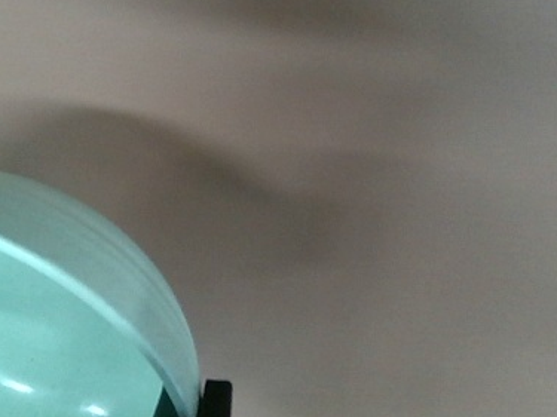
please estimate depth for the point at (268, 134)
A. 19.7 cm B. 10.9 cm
A. 19.7 cm
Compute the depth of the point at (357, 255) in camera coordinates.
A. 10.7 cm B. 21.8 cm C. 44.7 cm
B. 21.8 cm
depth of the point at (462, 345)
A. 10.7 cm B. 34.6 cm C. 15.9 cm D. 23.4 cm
D. 23.4 cm
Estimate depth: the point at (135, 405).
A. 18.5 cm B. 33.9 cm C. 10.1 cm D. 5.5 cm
A. 18.5 cm
